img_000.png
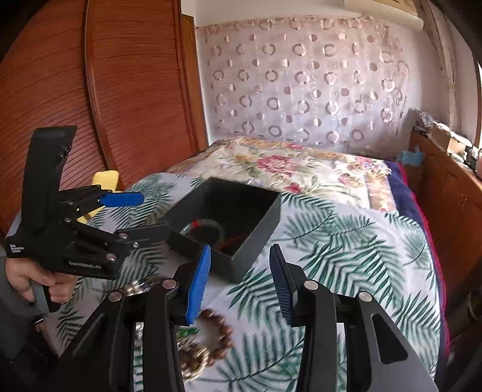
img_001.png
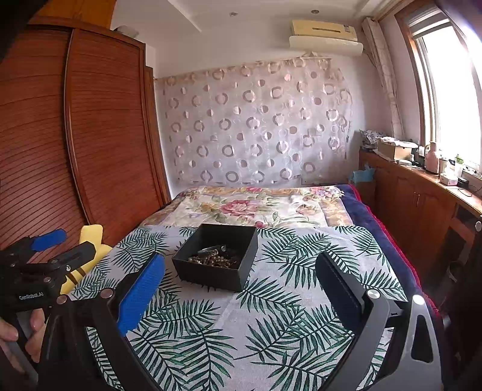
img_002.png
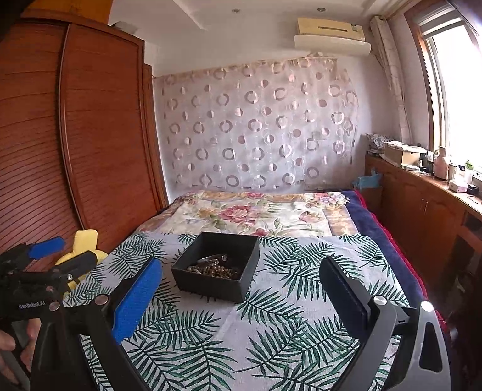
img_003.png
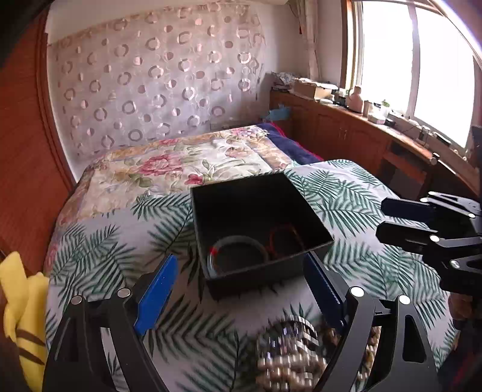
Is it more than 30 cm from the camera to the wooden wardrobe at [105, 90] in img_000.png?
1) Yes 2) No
1)
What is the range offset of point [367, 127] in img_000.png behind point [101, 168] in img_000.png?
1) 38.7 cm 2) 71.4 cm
2)
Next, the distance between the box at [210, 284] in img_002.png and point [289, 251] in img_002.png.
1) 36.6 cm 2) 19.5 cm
2)
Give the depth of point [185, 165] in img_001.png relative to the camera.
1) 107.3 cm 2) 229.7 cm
2)
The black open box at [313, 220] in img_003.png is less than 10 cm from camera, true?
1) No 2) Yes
1)
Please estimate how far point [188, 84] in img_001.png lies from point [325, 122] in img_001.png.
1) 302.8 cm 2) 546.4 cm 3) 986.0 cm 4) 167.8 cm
4)
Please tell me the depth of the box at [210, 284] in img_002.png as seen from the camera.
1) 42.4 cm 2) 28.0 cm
2)
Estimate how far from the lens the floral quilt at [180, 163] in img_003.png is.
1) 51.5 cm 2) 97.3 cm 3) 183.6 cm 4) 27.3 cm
2)
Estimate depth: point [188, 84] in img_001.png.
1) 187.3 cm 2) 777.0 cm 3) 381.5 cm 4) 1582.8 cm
1)
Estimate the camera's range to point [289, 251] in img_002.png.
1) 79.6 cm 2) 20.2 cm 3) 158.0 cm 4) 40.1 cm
4)
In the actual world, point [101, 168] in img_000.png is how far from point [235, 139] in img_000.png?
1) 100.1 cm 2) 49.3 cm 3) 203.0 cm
1)
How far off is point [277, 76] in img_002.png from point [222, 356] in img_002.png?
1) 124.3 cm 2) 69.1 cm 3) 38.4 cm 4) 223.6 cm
4)
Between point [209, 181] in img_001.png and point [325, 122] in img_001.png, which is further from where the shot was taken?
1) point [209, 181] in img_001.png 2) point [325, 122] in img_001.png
1)
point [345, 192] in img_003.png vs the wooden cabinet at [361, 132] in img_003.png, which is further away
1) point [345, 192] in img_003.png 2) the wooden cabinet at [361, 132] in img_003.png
2)
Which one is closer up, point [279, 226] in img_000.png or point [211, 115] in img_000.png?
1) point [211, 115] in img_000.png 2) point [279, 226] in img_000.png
2)
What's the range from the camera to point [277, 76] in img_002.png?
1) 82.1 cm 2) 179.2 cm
2)
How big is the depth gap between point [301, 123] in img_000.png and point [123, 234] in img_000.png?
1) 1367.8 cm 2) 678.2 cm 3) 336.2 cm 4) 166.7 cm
4)
